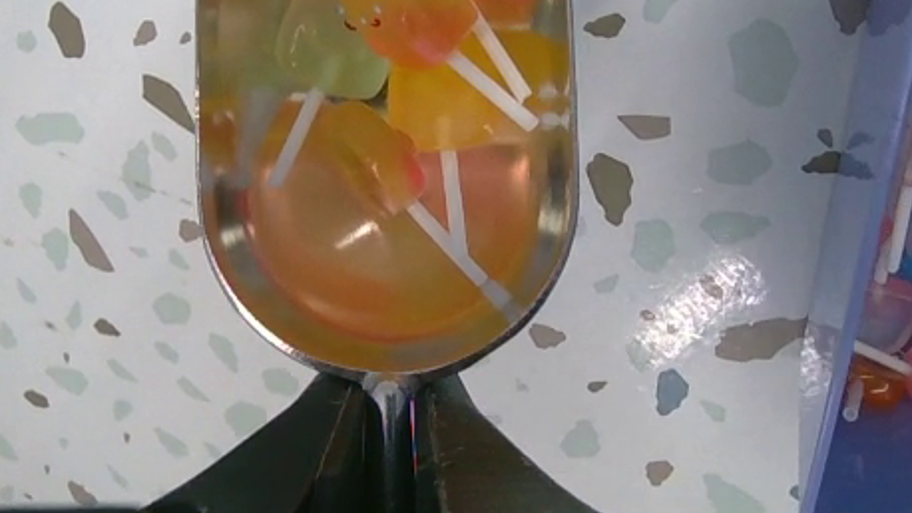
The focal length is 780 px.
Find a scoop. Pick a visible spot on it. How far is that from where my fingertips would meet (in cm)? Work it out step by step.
Where the fingertips would meet: at (395, 351), depth ≈ 14.8 cm
Scoop: at (353, 261), depth ≈ 11.8 cm
Forward = object depth − fingertip depth = 11.8 − 14.8 = -3.0 cm
Right of the fingertips ≈ -0.5 cm
Down from the fingertips ≈ -1.9 cm
Total distance = √(forward² + right² + down²) = √((-3.0)² + (-0.5)² + (-1.9)²) = 3.6 cm
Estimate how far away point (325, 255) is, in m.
0.119
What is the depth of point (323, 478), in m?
0.081
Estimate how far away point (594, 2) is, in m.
0.200
